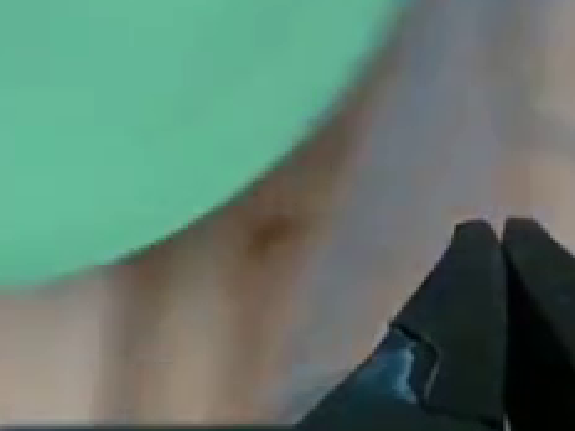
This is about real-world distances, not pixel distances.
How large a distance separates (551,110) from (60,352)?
17.7cm

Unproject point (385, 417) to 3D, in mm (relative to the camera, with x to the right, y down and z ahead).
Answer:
(7, 15, 61)

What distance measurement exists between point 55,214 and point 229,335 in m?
0.065

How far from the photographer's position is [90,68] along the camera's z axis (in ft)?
0.875

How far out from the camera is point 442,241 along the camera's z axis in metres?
0.252

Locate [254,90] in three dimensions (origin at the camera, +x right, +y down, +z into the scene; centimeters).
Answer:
(-0.9, -3.9, 24.9)

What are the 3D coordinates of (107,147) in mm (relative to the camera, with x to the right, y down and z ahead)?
(-54, -22, 260)

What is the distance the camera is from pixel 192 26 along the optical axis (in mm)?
259

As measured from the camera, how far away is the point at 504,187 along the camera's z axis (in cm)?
24.9

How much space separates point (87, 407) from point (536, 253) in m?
0.212

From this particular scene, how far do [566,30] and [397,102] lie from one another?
2.38 inches

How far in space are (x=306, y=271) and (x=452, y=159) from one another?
59 mm

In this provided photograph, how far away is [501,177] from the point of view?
250 millimetres

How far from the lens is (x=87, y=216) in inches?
10.05

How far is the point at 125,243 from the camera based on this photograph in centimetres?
24.8

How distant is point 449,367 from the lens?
6.8 cm

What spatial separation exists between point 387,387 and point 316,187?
20.1 centimetres

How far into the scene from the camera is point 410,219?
256mm
